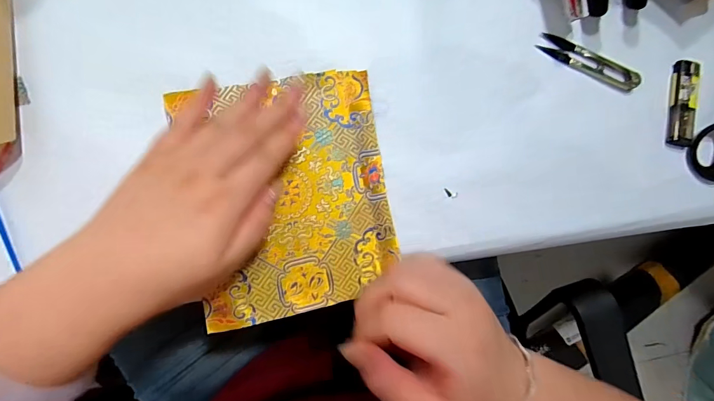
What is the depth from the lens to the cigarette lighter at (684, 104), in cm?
36.4
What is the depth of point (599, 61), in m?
0.348
